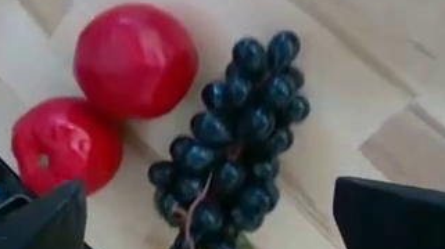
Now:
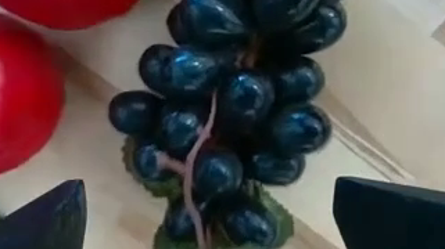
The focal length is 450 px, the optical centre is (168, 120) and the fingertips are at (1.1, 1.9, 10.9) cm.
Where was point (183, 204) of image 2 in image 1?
[185, 234]
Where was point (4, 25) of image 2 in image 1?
[93, 112]
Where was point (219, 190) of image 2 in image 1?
[208, 228]
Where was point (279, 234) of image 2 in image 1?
out of view
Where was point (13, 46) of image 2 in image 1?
[97, 126]
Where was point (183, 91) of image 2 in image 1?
[193, 169]
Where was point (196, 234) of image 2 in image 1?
out of view
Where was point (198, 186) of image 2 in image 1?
[195, 224]
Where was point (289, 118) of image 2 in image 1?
[254, 192]
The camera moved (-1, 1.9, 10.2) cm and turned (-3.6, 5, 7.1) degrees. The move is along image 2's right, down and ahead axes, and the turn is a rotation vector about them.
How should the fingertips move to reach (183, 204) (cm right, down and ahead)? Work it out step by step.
In image 1: (185, 234)
Lens distortion: small
Corrected for the turn = (185, 234) rotated by (3.6, -5, -7.1) degrees = (158, 204)
Shift in x = 158 - 183 = -25 px
Pixels from centre = 158 - 168 = -10 px
Depth = (focal length × move right - pixels from centre × move ahead) / shift = (450 × (-1) - (-10) × 10.2) / (-25) = (-450 - (-102)) / (-25) = -348 / (-25) = 13.9 cm
Right of the camera = (x - centre x) × depth / focal length = (183 - 168) × 13.9 / 450 = 0.5 cm
Down from the camera = (y - centre y) × depth / focal length = (204 - 120) × 13.9 / 450 = 2.6 cm
From the fingertips = (right, down, depth) - fingertips = (0.5, 2.6, 13.9) - (1.1, 1.9, 10.9) = (-0.6, 0.7, 3.0) cm
Between the fingers? no
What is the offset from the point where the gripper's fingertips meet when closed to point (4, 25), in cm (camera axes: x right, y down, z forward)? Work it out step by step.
In image 1: (93, 112)
Lens distortion: small
Corrected for the turn = (93, 112) rotated by (3.6, -5, -7.1) degrees = (50, 95)
Shift in y = 95 - 25 = 70 px
Pixels from centre = 95 - 120 = -25 px
Depth = (focal length × move down - pixels from centre × move ahead) / shift = (450 × 1.9 - (-25) × 10.2) / 70 = (855 - (-255)) / 70 = 1110 / 70 = 15.9 cm
Right of the camera = (x - centre x) × depth / focal length = (4 - 168) × 15.9 / 450 = -5.8 cm
Down from the camera = (y - centre y) × depth / focal length = (25 - 120) × 15.9 / 450 = -3.4 cm
From the fingertips = (right, down, depth) - fingertips = (-5.8, -3.4, 15.9) - (1.1, 1.9, 10.9) = (-6.9, -5.3, 5.0) cm
Between the fingers? no
